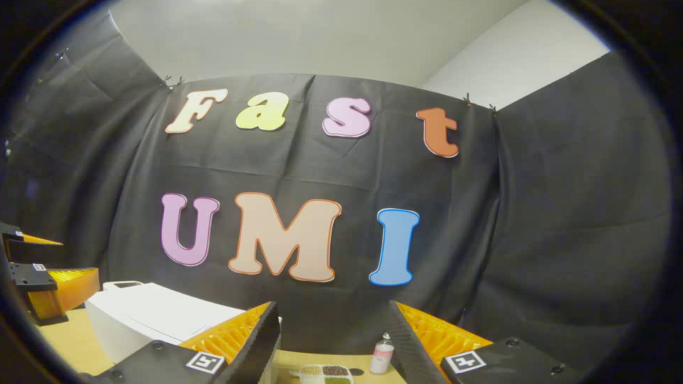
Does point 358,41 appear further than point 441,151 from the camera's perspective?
Yes

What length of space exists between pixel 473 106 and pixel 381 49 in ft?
4.560

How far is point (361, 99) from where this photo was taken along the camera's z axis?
3.146 ft

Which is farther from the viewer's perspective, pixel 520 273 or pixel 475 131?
pixel 475 131

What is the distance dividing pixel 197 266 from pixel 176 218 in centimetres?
23.3

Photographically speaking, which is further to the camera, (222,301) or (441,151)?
(441,151)

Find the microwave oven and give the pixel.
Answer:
(158,324)

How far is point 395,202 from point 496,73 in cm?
135.5

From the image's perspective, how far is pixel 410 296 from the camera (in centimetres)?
72.6

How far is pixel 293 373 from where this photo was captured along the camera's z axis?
1.506 ft

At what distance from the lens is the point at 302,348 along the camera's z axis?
0.632m

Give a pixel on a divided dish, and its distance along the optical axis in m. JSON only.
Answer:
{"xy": [327, 376], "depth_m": 0.460}

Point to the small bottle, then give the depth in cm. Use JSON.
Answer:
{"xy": [382, 355], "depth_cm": 51.5}

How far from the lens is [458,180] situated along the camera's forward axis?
0.853 meters

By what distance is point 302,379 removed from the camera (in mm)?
428

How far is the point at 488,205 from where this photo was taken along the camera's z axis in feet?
2.672

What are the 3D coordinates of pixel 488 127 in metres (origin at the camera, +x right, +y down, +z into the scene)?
(0.738, -0.383, 0.924)

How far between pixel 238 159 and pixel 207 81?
2.140 feet

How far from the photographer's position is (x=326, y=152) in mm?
859

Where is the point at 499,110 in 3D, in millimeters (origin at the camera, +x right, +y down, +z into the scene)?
(803, -488, 875)
